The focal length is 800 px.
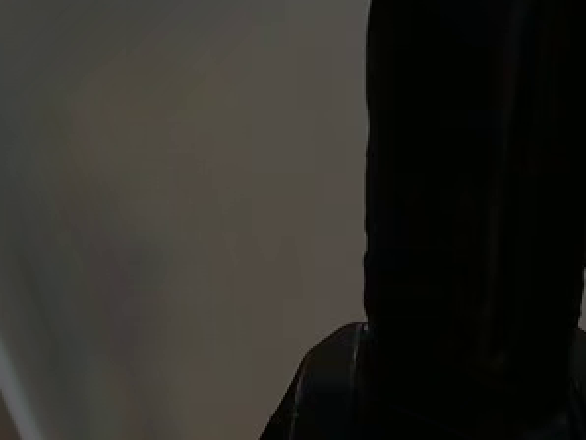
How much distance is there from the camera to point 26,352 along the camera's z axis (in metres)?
0.750

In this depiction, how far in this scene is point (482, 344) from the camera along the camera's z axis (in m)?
0.068

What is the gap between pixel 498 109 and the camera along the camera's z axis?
6.2 centimetres

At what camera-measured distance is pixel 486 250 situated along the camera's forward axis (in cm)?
6.5

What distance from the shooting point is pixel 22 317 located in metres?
0.747

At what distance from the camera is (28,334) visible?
74.4cm
